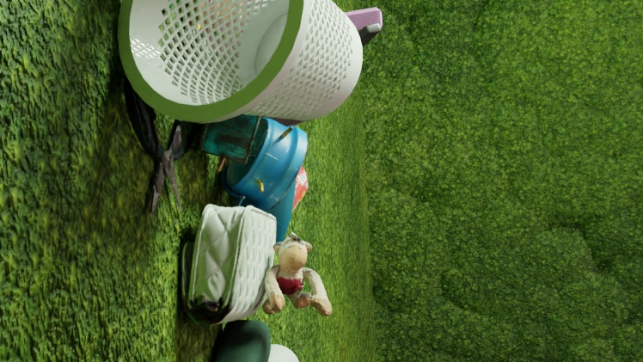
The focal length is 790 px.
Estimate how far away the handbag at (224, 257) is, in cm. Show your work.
Opposite edges: (225, 206), (225, 323)
Physical size ≈ 14.2 cm
Size in the image = 323 − 206 = 117 px
Depth = focal length × physical size ÷ size in the image = 790 × 14.2 ÷ 117 = 95.9 cm
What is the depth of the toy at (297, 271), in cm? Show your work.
Opposite edges: (295, 233), (295, 307)
Physical size ≈ 9.3 cm
Size in the image = 307 − 233 = 74 px
Depth = focal length × physical size ÷ size in the image = 790 × 9.3 ÷ 74 = 99.3 cm
